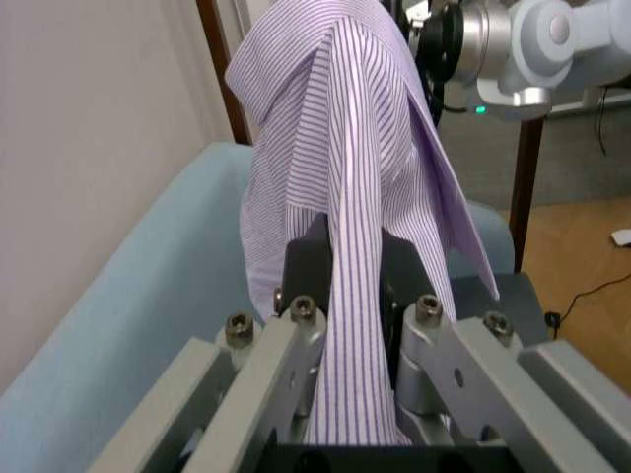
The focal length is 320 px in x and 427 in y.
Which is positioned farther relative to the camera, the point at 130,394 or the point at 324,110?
the point at 130,394

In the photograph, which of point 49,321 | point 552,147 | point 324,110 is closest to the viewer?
point 324,110

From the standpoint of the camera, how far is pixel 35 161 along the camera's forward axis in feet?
1.462

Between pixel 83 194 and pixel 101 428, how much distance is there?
0.908ft

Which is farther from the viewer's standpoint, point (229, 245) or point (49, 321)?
point (229, 245)

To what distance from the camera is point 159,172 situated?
0.683 metres

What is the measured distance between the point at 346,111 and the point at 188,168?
66.4 centimetres

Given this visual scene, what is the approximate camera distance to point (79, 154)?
1.680 ft

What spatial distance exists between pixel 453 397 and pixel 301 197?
0.099 meters

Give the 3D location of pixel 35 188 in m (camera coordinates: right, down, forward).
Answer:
(-0.387, -0.051, 0.444)

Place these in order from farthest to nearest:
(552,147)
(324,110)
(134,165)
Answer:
(552,147), (134,165), (324,110)

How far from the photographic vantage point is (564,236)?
1300mm

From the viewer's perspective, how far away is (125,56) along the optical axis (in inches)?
24.05

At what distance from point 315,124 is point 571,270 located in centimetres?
142.4

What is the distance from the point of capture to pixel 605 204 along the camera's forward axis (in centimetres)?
134.9

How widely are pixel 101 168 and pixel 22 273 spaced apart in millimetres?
181

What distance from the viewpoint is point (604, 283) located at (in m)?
1.119

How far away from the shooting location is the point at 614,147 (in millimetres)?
1573

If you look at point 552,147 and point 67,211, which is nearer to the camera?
point 67,211

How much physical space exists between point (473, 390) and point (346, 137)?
0.265 ft

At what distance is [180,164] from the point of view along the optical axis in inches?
29.44

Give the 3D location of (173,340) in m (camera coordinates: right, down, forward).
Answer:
(-0.233, 0.128, 0.531)

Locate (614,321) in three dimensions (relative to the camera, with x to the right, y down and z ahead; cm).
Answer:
(97.5, 20.4, 102.7)
